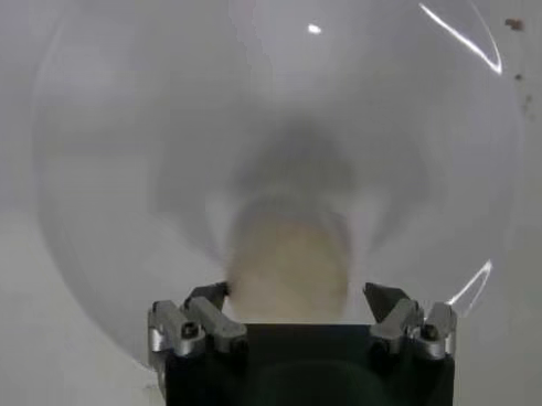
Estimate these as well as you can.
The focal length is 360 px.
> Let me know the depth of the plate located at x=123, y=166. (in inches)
9.3
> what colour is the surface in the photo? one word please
white
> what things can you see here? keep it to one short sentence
a pale round object on a shiny white plate, with a black and silver gripper at the bottom.
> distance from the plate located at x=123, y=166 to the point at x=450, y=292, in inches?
9.7
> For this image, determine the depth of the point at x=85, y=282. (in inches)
9.4
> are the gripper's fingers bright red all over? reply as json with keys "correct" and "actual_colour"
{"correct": false, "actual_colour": "silver and black"}
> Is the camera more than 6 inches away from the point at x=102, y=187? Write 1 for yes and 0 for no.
1
